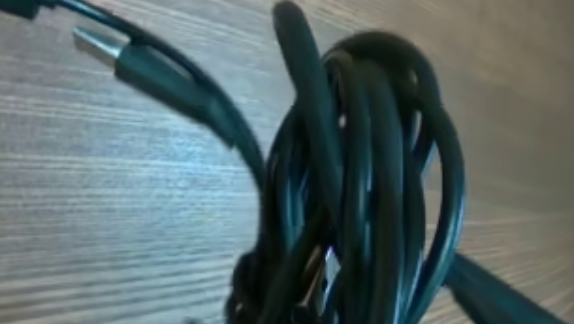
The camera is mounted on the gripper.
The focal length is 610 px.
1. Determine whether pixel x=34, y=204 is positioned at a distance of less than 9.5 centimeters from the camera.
no
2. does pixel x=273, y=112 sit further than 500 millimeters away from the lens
no
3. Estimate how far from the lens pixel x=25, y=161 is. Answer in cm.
about 23.0 centimeters
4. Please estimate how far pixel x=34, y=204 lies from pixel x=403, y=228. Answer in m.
about 0.177 meters
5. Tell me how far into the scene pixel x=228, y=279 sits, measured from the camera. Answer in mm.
about 310 millimeters
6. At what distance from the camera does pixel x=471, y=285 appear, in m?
about 0.127 meters
